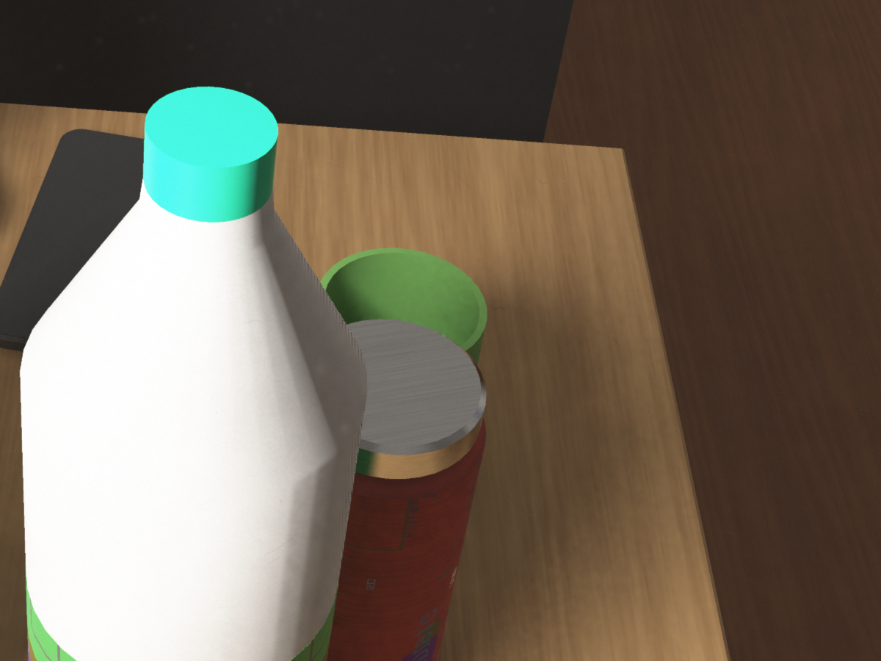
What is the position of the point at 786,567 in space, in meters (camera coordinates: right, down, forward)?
(0.313, 0.214, 1.663)

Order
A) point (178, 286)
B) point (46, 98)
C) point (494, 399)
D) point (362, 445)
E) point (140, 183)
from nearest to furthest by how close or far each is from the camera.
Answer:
point (178, 286), point (362, 445), point (494, 399), point (140, 183), point (46, 98)

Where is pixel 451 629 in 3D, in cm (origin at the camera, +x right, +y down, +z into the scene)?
(0.4, 11.6, 71.4)

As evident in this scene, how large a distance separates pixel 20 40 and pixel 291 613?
0.759 meters

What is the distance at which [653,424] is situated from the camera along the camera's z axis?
81.1 cm

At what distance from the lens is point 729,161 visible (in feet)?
6.892

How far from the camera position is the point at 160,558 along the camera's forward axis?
1.486 feet

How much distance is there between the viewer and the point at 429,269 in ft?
2.371

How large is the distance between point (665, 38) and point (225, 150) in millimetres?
1913

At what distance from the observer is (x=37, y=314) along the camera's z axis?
2.616 feet

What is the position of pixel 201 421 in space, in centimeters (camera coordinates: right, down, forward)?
(-5.6, 2.2, 43.3)

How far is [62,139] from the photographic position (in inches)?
34.92

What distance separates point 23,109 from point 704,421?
1.008 metres

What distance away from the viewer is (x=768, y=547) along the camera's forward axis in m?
1.678

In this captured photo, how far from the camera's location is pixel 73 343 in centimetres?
44.2

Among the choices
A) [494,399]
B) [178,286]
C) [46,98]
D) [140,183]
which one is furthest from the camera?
[46,98]

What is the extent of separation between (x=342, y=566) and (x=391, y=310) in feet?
0.531

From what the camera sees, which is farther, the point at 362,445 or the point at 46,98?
the point at 46,98

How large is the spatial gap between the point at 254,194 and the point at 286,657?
14.6cm

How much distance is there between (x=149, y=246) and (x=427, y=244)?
0.459 metres

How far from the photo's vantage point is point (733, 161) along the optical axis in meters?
2.102

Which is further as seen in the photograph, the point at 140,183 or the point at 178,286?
the point at 140,183

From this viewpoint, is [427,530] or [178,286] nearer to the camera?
[178,286]
